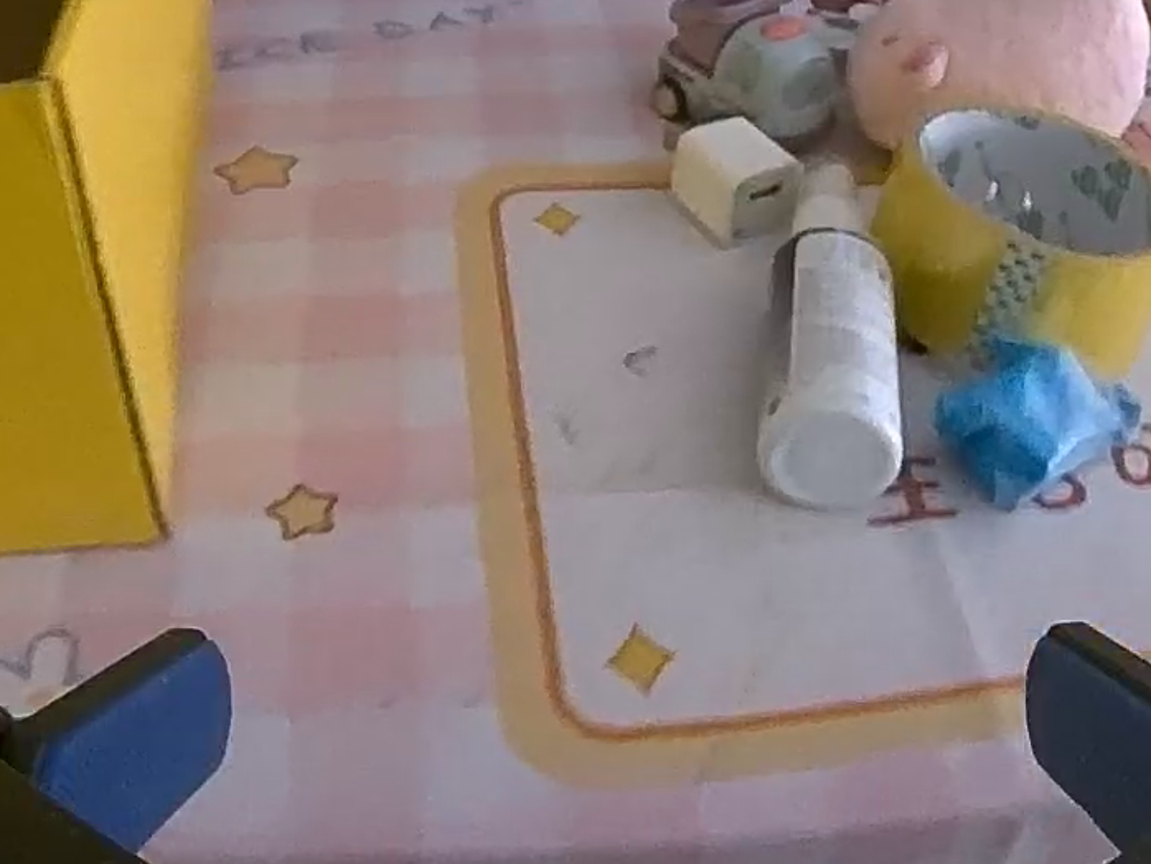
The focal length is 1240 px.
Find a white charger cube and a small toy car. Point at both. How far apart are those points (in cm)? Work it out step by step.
White charger cube: pixel (737, 180), depth ~ 34.7 cm
Small toy car: pixel (754, 60), depth ~ 37.9 cm
Difference in the image plane ~ 4.3 cm
Depth difference = 37.9 - 34.7 = 3.2 cm
Straight-line distance = sqrt(difference in the image plane**2 + depth difference**2) = sqrt(4.3**2 + 3.2**2) = 5.4 cm
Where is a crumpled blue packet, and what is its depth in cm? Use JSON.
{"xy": [1034, 422], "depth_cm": 28.2}
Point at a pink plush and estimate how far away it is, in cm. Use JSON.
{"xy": [1010, 27], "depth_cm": 36.7}
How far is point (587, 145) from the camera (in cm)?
39.4
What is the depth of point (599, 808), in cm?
22.3
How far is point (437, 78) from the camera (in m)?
0.420
